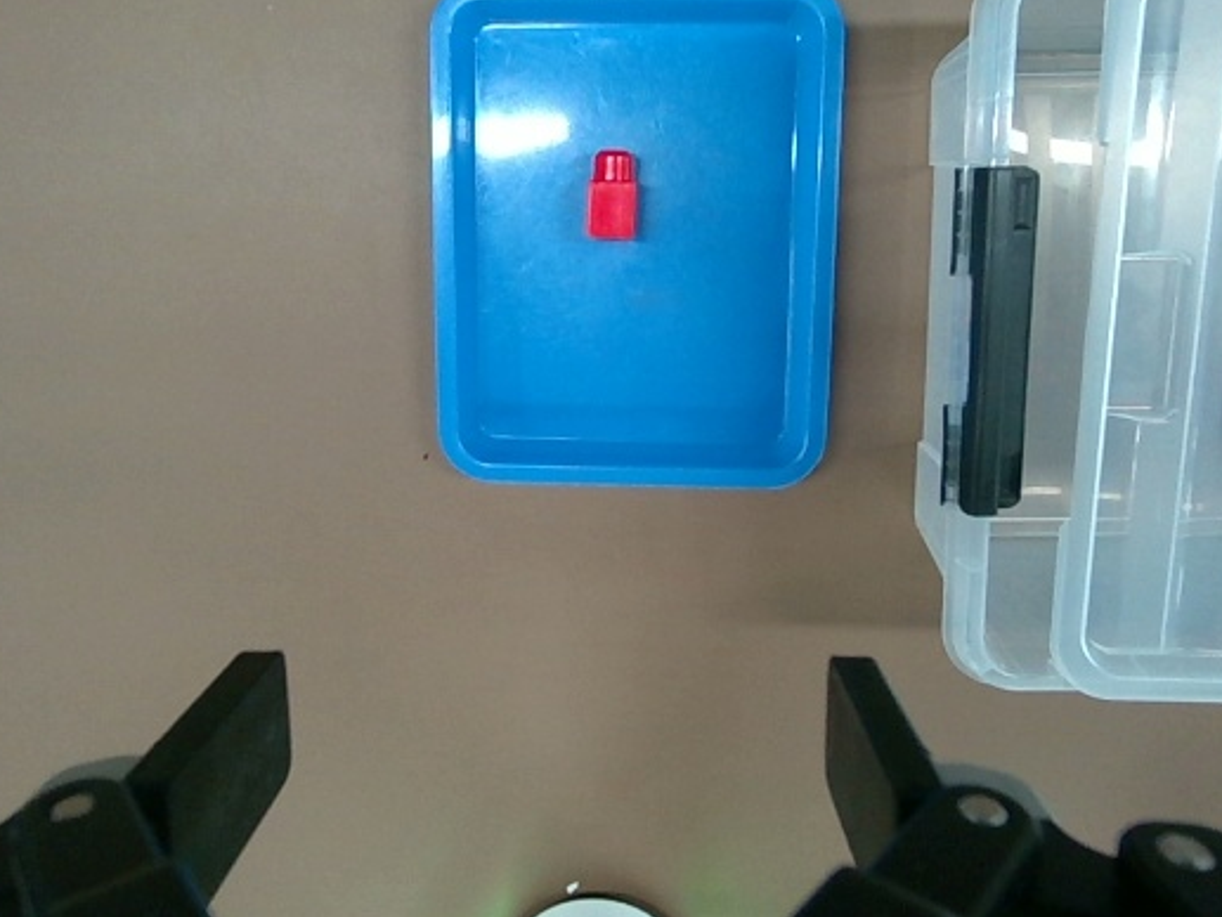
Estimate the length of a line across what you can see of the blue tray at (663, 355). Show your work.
Physical size ≈ 26.6 cm
Opposite edges: (433, 231), (835, 231)
Apparent size = 835 − 433 = 402 px
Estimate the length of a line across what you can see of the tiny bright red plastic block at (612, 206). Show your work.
Physical size ≈ 5.9 cm
Opposite edges: (612, 150), (612, 239)
Apparent size = 239 − 150 = 89 px
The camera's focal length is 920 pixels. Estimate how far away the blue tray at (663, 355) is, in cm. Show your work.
Distance = focal length × physical size ÷ apparent size = 920 × 26.6 ÷ 402 = 60.9 cm
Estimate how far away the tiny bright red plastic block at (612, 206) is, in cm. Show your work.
Distance = focal length × physical size ÷ apparent size = 920 × 5.9 ÷ 89 = 61.0 cm
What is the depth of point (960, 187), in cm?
46.1
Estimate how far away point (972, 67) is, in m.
0.451
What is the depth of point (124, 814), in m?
0.103
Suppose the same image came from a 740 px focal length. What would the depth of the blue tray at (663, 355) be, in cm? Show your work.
Distance = focal length × physical size ÷ apparent size = 740 × 26.6 ÷ 402 = 49.0 cm
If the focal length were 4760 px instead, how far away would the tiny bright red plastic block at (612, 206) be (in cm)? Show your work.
Distance = focal length × physical size ÷ apparent size = 4760 × 5.9 ÷ 89 = 315.6 cm
